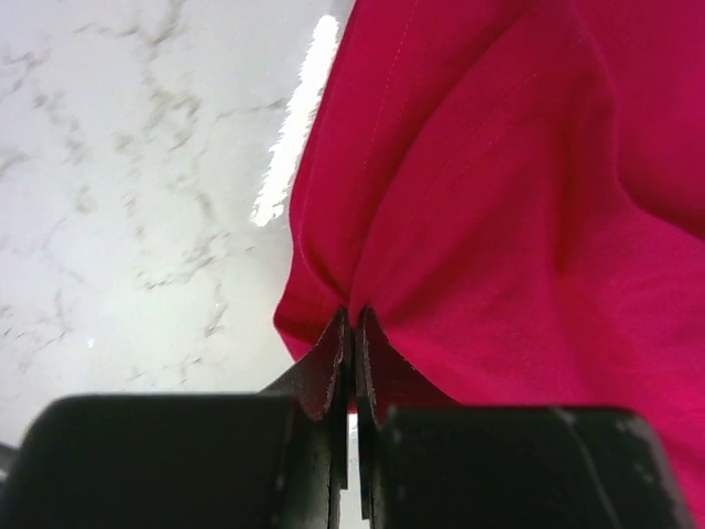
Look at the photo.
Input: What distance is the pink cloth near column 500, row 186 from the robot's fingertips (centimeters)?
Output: 6.7 cm
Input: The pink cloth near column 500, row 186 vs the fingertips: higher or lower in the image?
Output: higher
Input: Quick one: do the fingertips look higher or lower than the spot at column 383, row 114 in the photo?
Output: lower
